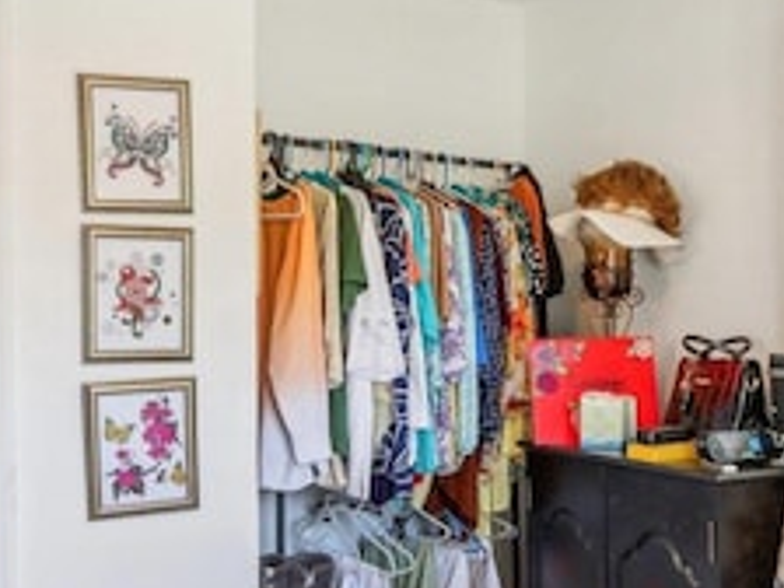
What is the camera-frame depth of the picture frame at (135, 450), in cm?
258.2
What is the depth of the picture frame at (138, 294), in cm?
258.8
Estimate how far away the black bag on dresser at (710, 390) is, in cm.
297.7
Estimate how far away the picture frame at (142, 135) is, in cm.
258.8
